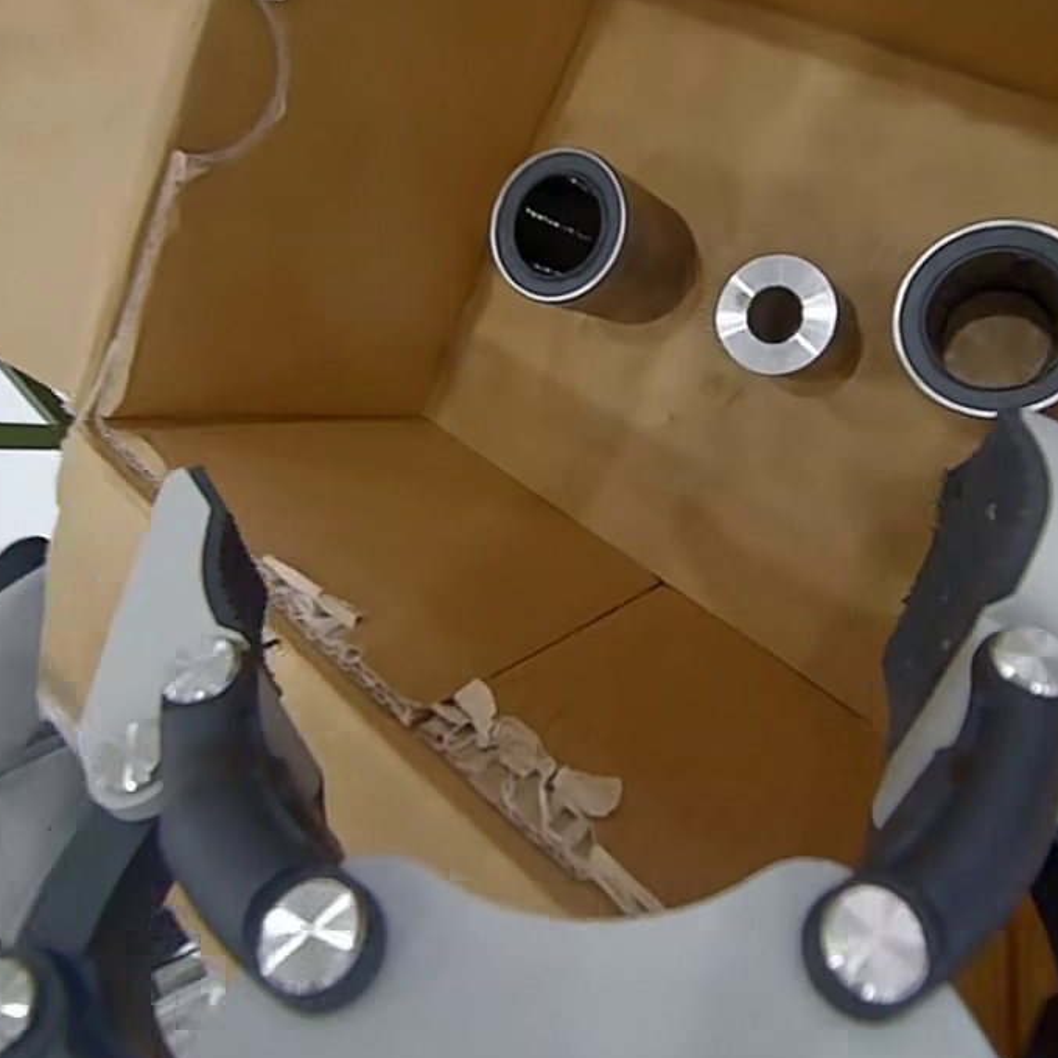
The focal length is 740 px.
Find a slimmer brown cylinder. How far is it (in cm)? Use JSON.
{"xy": [576, 232], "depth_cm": 25.9}
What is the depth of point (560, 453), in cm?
32.3
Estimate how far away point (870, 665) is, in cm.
26.6
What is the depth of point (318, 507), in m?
0.233
